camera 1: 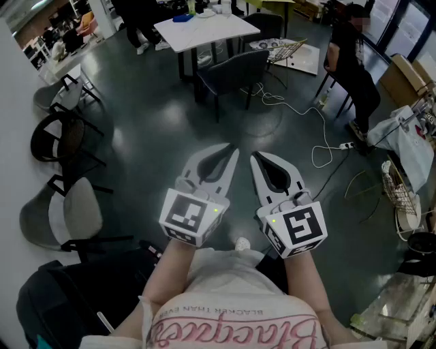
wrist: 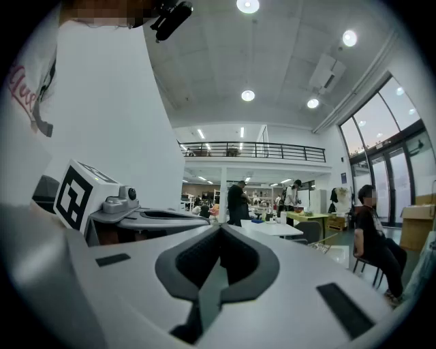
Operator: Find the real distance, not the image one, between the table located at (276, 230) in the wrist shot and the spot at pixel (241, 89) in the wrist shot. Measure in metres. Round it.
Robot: 5.5 m
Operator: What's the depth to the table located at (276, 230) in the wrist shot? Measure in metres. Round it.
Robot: 1.0 m
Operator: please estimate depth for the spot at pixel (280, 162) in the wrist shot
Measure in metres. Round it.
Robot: 4.0 m
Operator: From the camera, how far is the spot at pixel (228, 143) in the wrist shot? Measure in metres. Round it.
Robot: 4.8 m
